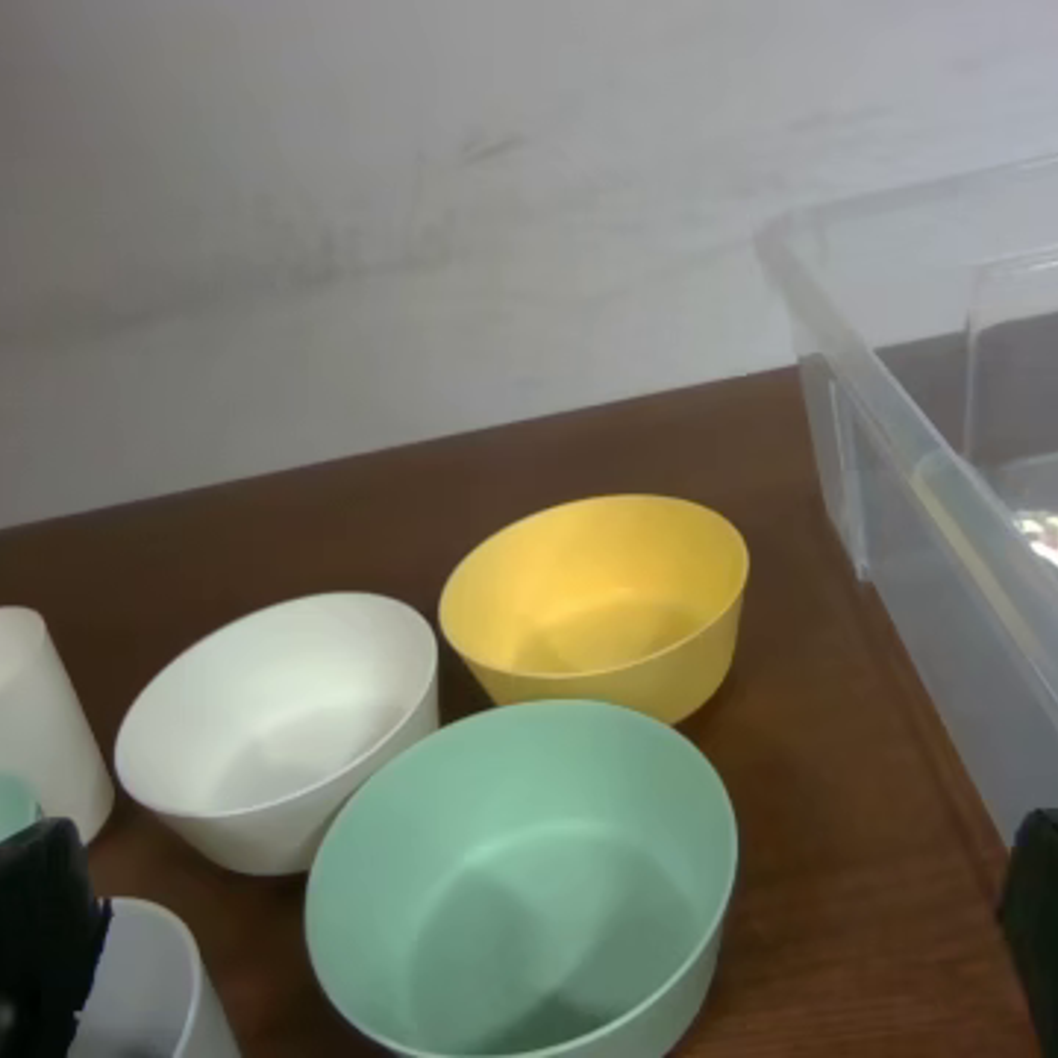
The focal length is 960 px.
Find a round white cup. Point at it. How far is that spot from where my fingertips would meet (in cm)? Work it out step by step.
Where the fingertips would meet: pixel (552, 868), depth ≈ 9.5 cm
Round white cup: pixel (280, 709), depth ≈ 39.2 cm
Forward = object depth - fingertip depth = 39.2 - 9.5 = 29.7 cm
Right of the fingertips ≈ -11.5 cm
Down from the fingertips ≈ 4.0 cm
Total distance = √(forward² + right² + down²) = √(29.7² + (-11.5)² + 4.0²) = 32.1 cm
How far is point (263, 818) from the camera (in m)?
0.29
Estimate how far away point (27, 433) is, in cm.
64.0
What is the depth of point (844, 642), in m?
0.38
